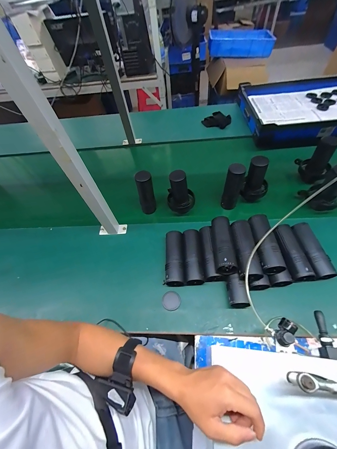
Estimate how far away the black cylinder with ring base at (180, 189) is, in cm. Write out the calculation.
Endpoints: (181, 169), (181, 214)
Actual size ≈ 15.8 cm
Size in pixels = 214 − 169 = 45 px
Focal length ≈ 190 px
Depth = focal length × actual size ÷ size in pixels = 190 × 15.8 ÷ 45 = 66.7 cm
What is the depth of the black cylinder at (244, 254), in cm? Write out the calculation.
Endpoints: (237, 220), (254, 281)
Actual size ≈ 17.1 cm
Size in pixels = √((254 − 237)² + (281 − 220)²) = 63 px
Depth = focal length × actual size ÷ size in pixels = 190 × 17.1 ÷ 63 = 51.6 cm
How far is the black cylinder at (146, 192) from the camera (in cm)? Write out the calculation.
Endpoints: (141, 170), (150, 214)
Actual size ≈ 16.1 cm
Size in pixels = √((150 − 141)² + (214 − 170)²) = 45 px
Depth = focal length × actual size ÷ size in pixels = 190 × 16.1 ÷ 45 = 68.0 cm
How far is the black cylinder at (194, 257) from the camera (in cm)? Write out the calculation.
Endpoints: (190, 229), (195, 285)
Actual size ≈ 17.1 cm
Size in pixels = √((195 − 190)² + (285 − 229)²) = 56 px
Depth = focal length × actual size ÷ size in pixels = 190 × 17.1 ÷ 56 = 58.0 cm
